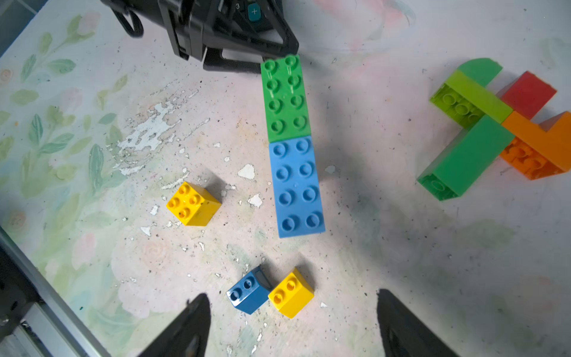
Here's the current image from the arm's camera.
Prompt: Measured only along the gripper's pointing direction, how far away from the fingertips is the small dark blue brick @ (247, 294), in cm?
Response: 6.8 cm

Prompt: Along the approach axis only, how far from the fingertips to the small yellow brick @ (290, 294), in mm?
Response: 65 mm

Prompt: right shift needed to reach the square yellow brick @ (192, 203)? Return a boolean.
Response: false

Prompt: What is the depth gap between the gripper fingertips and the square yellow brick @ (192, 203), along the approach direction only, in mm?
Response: 115 mm

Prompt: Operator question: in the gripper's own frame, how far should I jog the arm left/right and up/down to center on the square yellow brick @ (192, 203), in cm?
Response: 10.1 cm left, then 2.1 cm down

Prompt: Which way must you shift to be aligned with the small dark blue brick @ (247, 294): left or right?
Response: left

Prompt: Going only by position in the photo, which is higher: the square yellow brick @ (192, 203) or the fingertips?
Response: the square yellow brick @ (192, 203)

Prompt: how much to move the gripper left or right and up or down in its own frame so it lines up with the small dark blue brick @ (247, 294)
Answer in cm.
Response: 4.1 cm left, then 8.8 cm down

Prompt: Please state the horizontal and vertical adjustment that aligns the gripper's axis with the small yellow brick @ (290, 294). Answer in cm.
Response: 0.1 cm right, then 8.4 cm down

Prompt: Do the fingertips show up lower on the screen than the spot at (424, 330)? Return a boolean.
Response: false

